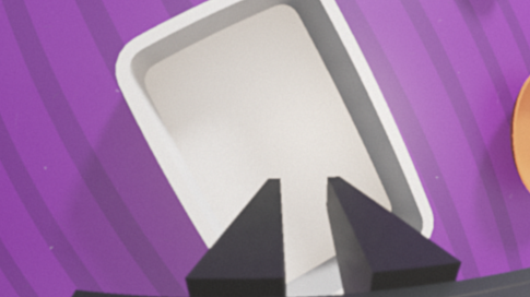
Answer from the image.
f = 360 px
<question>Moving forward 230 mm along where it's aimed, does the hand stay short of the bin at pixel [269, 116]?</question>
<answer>No.</answer>
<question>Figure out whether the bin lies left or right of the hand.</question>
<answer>Left.</answer>
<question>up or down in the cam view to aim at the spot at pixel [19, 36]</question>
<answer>Up.</answer>
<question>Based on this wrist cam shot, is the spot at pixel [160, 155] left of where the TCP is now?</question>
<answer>Yes.</answer>
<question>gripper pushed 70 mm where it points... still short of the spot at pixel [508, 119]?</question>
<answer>Yes.</answer>
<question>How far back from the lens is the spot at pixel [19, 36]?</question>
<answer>206 mm.</answer>
